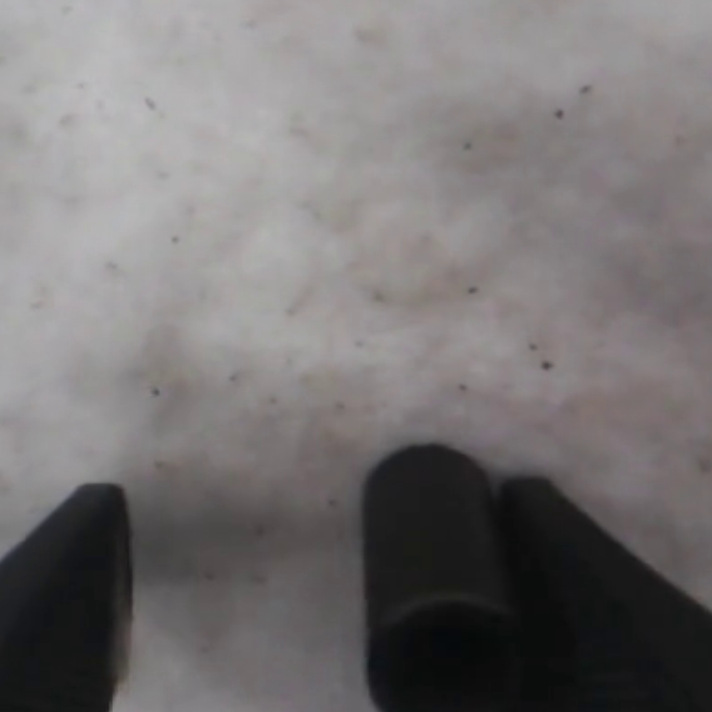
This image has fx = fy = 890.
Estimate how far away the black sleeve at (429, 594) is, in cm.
9.5
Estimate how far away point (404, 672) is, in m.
0.089
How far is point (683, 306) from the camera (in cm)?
10.9
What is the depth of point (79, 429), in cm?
12.0
